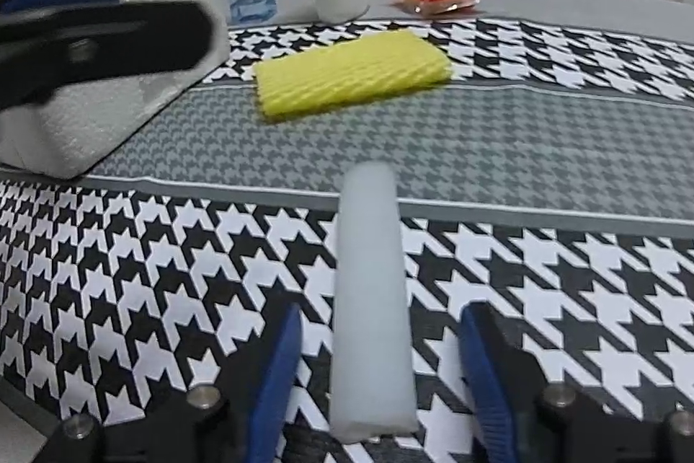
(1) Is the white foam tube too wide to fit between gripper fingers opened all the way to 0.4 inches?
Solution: Yes.
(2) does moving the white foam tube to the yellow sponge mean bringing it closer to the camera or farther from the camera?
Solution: farther
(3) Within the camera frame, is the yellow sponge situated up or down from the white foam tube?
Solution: up
